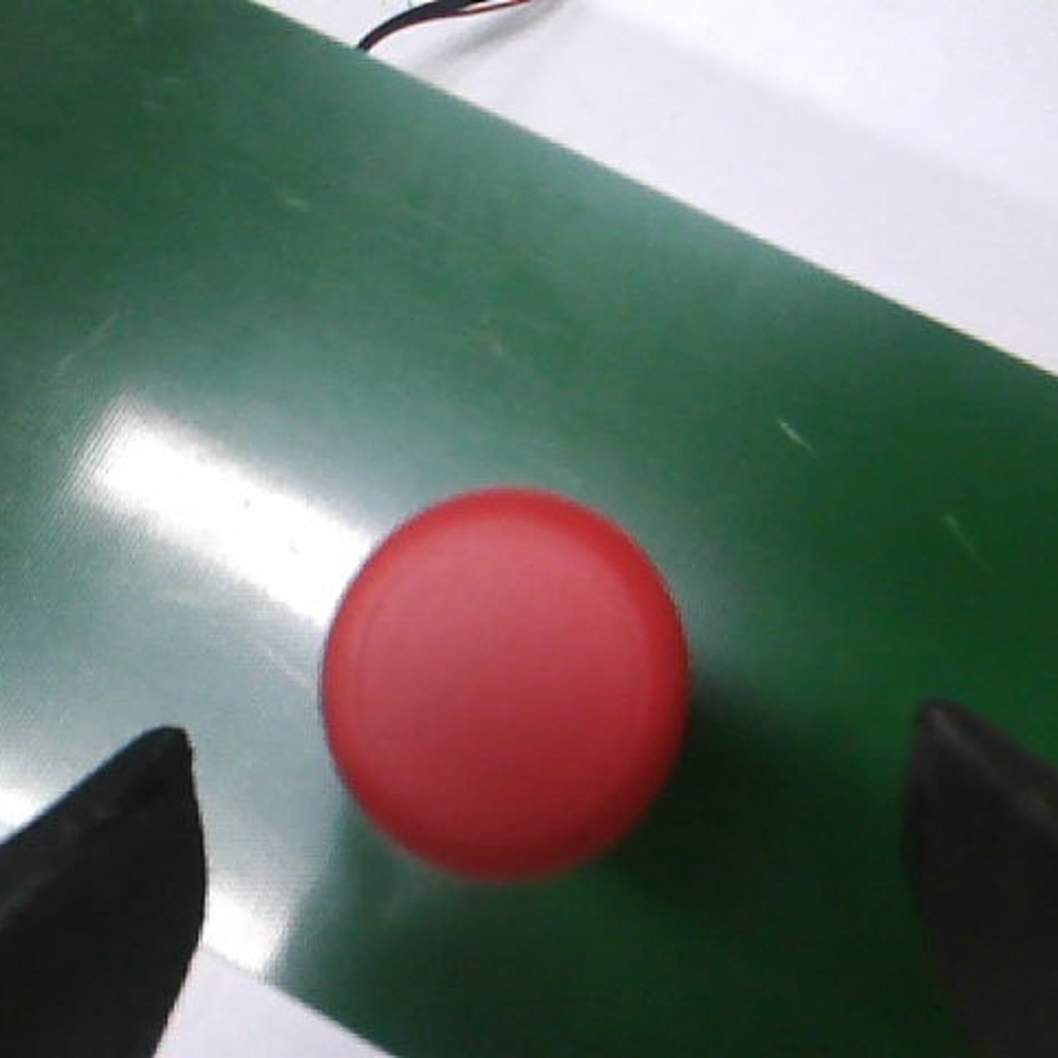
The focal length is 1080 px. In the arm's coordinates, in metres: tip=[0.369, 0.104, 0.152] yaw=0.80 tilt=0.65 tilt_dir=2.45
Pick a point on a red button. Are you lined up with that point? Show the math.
Red button: pixel (503, 677)
Where the gripper would land if lowered vertically: (565, 798)
Gap right in the image ≈ -0.005 m
Gap up in the image ≈ 0.012 m
Image right, in the arm's axes = (cos(yaw), sin(yaw)) = (cos(0.80), sin(0.80)) = (0.697, 0.717)
Image up, in the arm's axes = (-sin(yaw), cos(yaw)) = (-0.717, 0.697)
Move = gap right · image right + gap up · image up = -0.005 · (0.697, 0.717) + 0.012 · (-0.717, 0.697) = (-0.012, 0.005) m
New position = tip + move = (0.369, 0.104) + (-0.012, 0.005) = (0.357, 0.109) m
Distance to move = √((-0.012)² + 0.005²) = 0.013 m
Lined up (within 0.02 m)? 0.013 < 0.02, so yes
